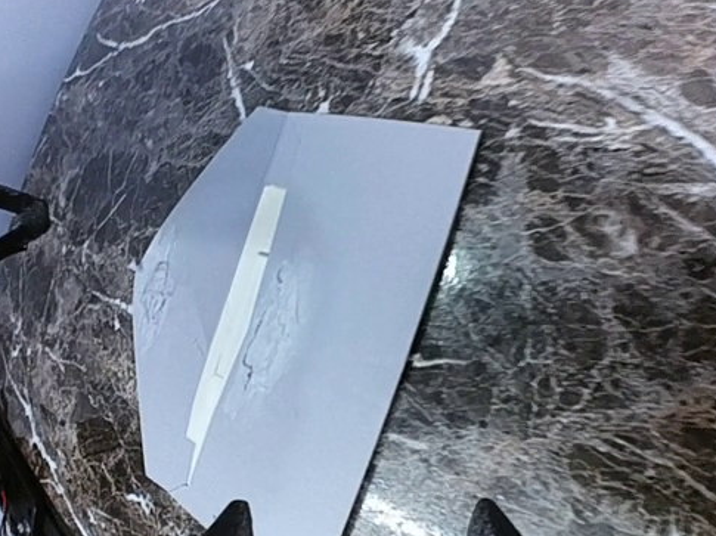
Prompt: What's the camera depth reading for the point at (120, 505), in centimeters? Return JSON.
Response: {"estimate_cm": 27.7}

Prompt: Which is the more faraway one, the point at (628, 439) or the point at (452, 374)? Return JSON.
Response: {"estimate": "point at (452, 374)"}

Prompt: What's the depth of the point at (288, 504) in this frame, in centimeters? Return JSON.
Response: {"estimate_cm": 20.7}

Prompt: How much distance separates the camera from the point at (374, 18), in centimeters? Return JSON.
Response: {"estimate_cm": 24.2}

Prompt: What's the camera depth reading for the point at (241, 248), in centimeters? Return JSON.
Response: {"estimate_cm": 25.3}

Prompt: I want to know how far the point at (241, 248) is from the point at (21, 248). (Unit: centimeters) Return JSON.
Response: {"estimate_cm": 11.2}

